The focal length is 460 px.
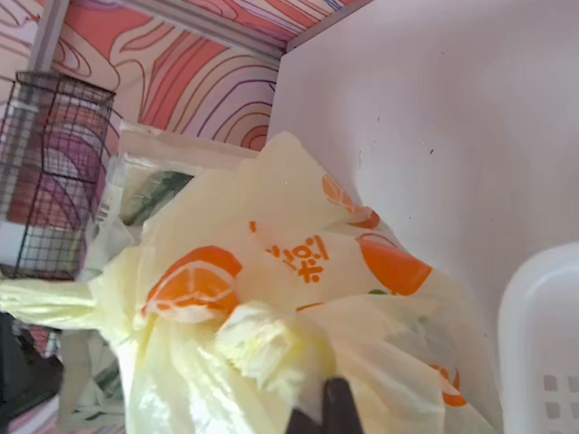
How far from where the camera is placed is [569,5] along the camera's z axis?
0.33 meters

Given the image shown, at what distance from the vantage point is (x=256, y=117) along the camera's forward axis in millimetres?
888

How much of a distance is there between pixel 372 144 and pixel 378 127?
0.067 feet

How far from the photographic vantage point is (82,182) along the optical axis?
2.474ft

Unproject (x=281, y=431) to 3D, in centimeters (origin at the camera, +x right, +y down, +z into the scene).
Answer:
(-0.1, 3.8, 9.9)

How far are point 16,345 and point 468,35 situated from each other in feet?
1.45

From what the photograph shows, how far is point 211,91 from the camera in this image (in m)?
0.85

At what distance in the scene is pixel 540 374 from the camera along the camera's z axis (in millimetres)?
216

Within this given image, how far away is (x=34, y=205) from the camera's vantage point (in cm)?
72.7

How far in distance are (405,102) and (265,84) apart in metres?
0.46

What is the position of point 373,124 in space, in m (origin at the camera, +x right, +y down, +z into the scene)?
(0.101, -0.106, 0.538)

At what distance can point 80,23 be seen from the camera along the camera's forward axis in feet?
2.46

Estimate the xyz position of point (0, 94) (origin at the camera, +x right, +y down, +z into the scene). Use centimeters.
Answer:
(-43.1, -17.7, 70.9)

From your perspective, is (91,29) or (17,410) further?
(91,29)

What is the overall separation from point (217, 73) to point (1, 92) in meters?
0.34

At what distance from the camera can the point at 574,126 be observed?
311 mm

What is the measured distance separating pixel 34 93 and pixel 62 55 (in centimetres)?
8.0

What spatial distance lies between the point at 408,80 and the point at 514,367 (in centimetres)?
34.2

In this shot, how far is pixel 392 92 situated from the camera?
20.31 inches

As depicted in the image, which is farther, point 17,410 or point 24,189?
point 24,189
